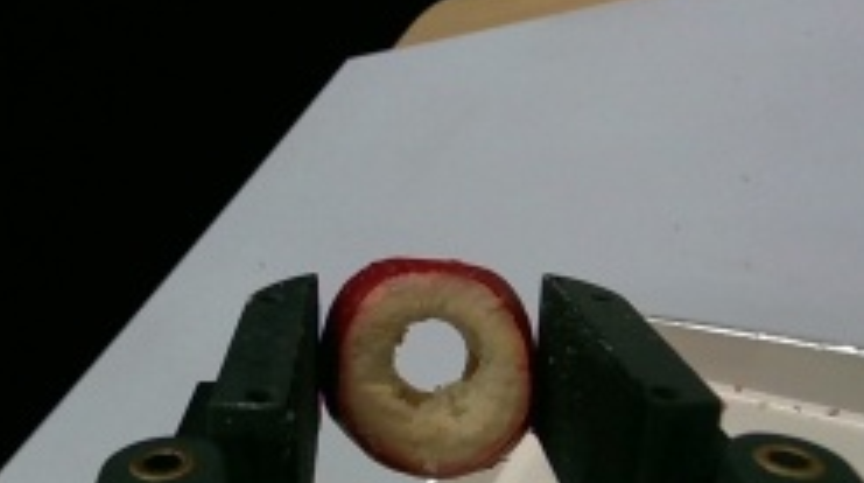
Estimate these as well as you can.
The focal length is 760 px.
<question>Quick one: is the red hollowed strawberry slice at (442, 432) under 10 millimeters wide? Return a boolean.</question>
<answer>False</answer>
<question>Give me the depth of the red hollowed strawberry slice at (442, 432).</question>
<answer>Roughly 84 millimeters.</answer>
